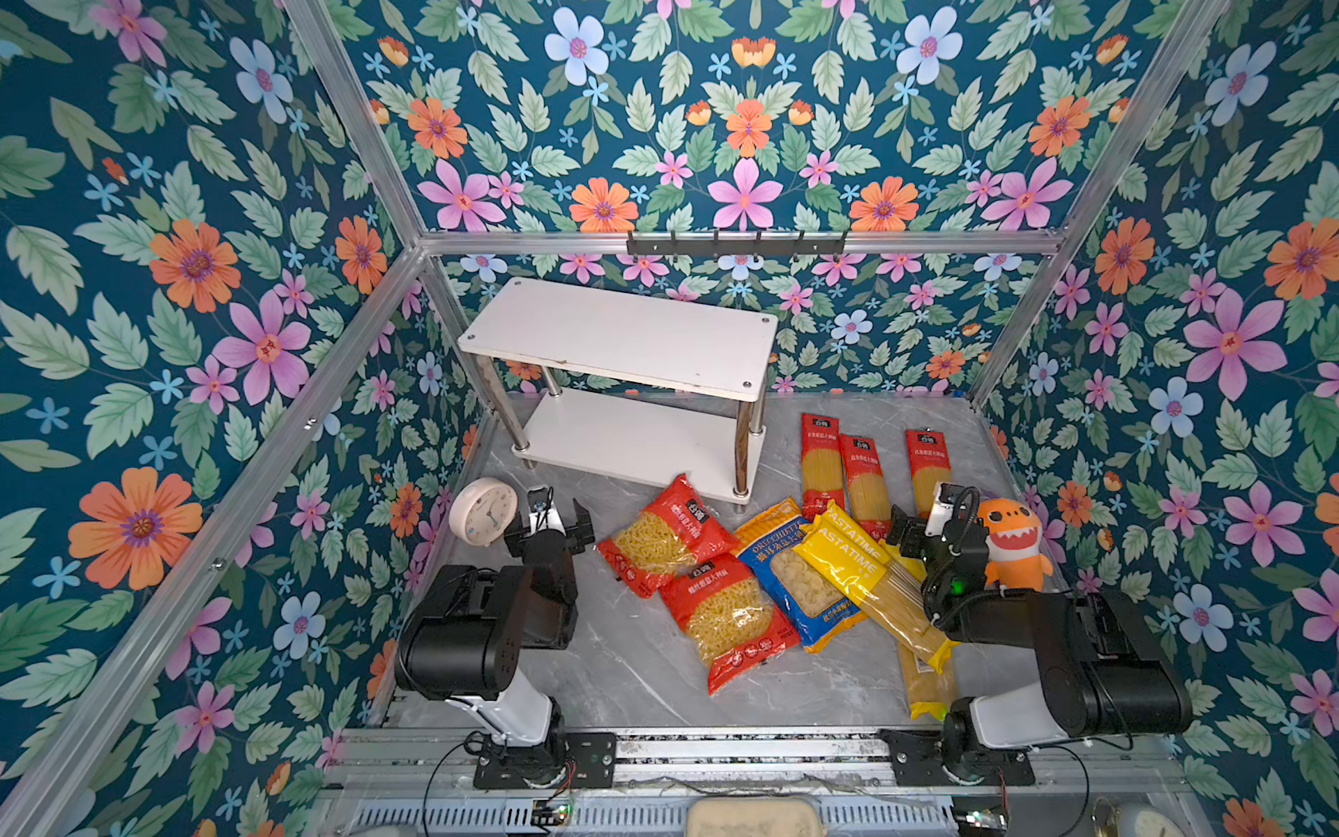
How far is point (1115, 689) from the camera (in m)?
0.445
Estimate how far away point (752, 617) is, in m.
0.851
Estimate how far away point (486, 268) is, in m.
1.009
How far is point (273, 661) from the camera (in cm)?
67.8
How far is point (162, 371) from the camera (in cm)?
53.4
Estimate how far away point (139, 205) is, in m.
0.512
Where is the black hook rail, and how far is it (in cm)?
(674, 245), 93.9 cm
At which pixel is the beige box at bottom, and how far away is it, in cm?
(721, 815), 67.8 cm
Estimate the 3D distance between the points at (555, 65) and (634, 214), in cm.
24.3
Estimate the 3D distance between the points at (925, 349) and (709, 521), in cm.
64.2
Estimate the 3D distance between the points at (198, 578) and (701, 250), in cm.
82.6
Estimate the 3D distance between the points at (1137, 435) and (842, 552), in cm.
50.3
